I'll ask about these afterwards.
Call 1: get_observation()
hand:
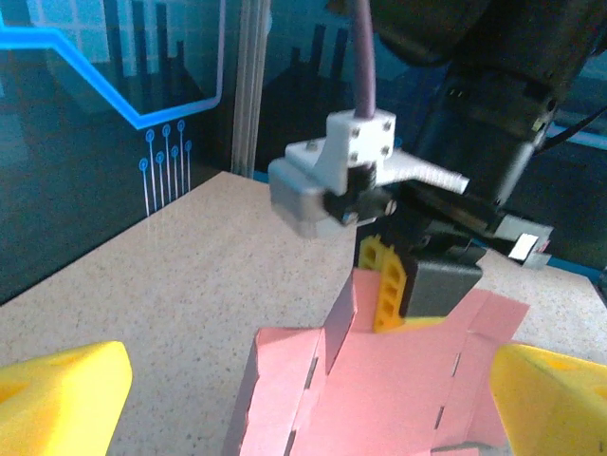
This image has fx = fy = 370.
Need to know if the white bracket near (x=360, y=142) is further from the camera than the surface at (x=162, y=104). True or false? false
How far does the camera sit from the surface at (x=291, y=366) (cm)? 19.0 centimeters
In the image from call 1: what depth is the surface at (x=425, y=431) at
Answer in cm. 27.6 centimeters
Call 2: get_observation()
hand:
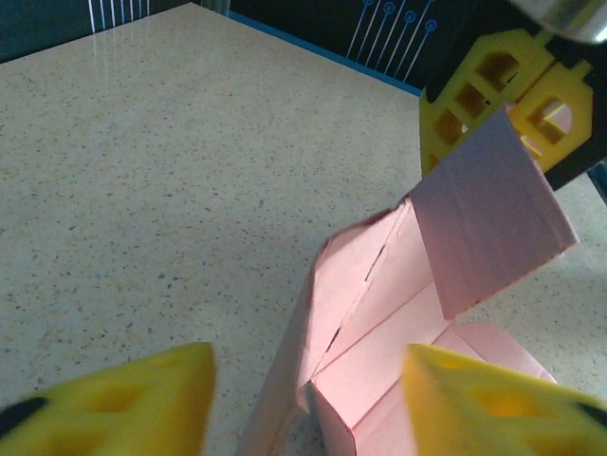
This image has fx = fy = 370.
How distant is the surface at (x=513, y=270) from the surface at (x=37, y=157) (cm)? 32.3 centimeters
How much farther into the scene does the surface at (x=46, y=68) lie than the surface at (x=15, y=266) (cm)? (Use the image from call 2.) 14.8 centimeters
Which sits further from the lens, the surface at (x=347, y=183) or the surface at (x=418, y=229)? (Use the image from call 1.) the surface at (x=418, y=229)
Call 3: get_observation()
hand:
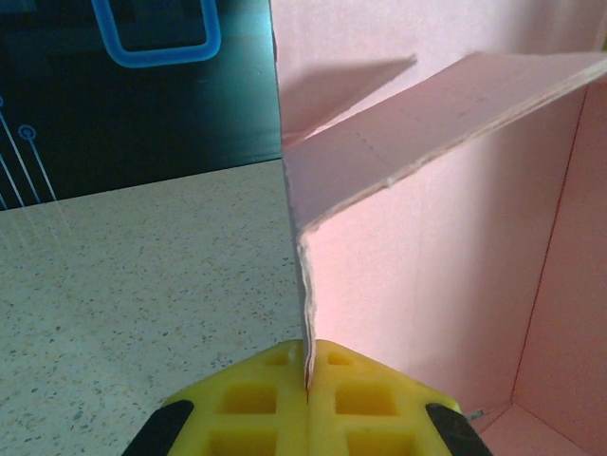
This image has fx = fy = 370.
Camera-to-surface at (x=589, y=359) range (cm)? 13.2 centimeters
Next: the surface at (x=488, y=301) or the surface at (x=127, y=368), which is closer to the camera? the surface at (x=488, y=301)
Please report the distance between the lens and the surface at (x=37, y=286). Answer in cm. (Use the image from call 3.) 30.0 centimeters
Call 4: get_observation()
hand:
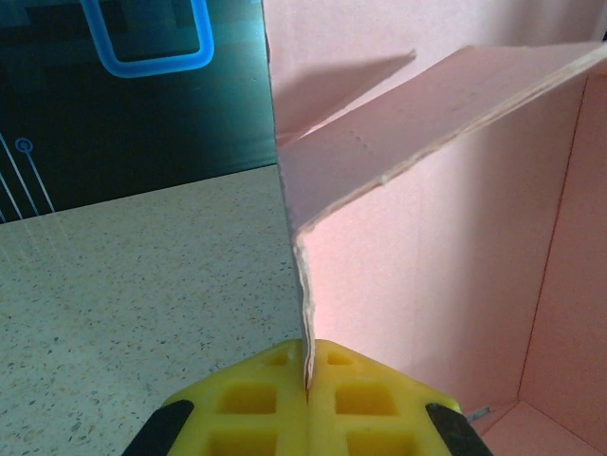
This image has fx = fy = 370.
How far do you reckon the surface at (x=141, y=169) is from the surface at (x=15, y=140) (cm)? 13.8 centimeters
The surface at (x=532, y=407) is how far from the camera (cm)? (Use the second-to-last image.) 15.8 centimeters
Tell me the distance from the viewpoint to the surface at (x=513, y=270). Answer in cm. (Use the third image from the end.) 8.5 centimeters
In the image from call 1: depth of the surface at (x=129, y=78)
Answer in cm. 47.1 centimeters
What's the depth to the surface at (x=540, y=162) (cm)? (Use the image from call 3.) 11.3 centimeters
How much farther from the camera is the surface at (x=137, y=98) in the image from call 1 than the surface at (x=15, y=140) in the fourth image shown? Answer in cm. 6.9 centimeters
